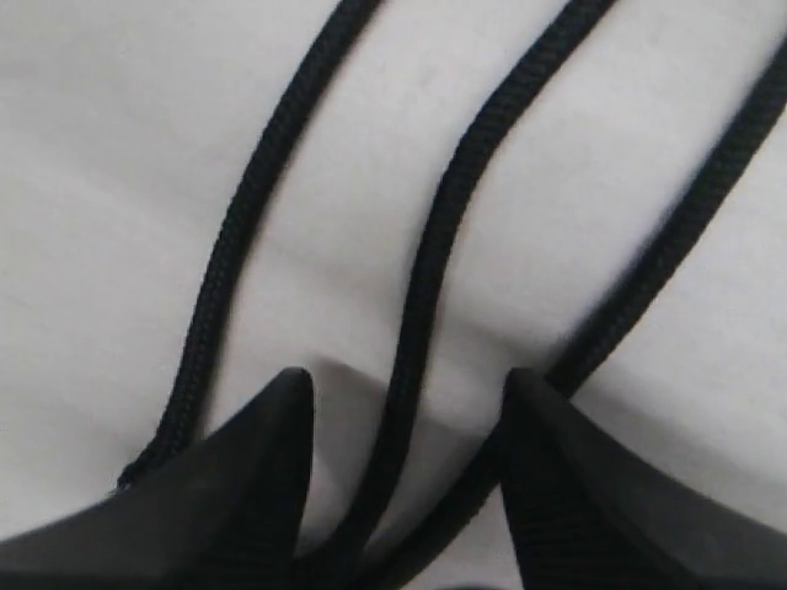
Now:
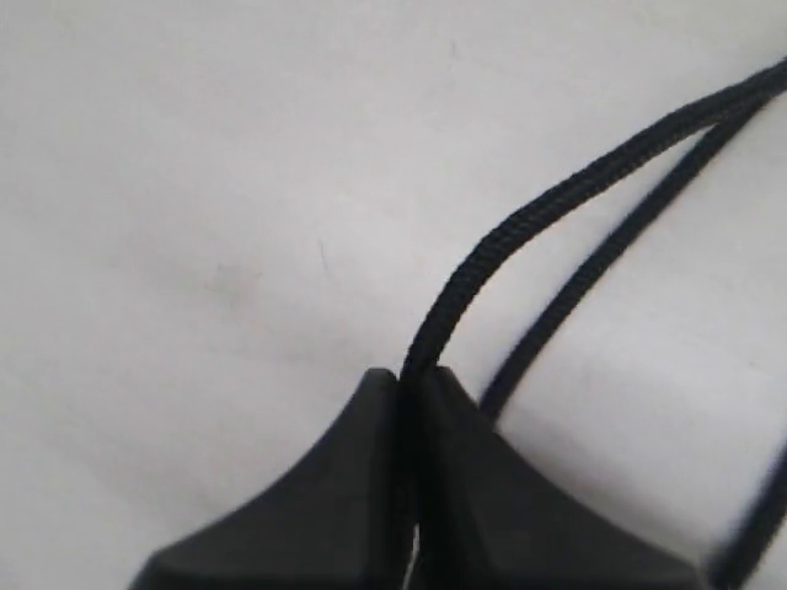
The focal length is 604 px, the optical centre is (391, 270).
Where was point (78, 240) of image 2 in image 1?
out of view
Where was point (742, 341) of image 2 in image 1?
[648, 23]
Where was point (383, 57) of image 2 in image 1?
out of view
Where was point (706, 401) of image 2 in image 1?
[591, 115]
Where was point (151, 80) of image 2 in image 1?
out of view
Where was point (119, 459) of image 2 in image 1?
out of view
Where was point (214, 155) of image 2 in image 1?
out of view
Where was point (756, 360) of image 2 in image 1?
[665, 51]
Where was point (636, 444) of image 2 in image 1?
[495, 181]
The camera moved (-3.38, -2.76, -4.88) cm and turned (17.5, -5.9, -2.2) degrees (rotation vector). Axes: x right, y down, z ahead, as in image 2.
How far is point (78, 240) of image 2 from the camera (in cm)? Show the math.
Same point in image 1: out of view, so can't triangulate
Depth ≈ 22.5 cm
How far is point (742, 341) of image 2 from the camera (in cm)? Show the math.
Same point in image 1: (648, 23)
Lens distortion: small
With the camera's turn undone = (648, 23) rotated by (-17.5, 5.9, 2.2) degrees = (709, 224)
Disparity in y = 224 - 341 = -117 px
Pixels from centre = 224 - 270 = -46 px
Depth = (focal length × move down - pixels from centre × move ahead) / disparity = (604 × (-2.76) - (-46) × (-4.88)) / (-117) = (-1667.04 - 224.48) / (-117) = -1891.52 / (-117) = 16.2 cm
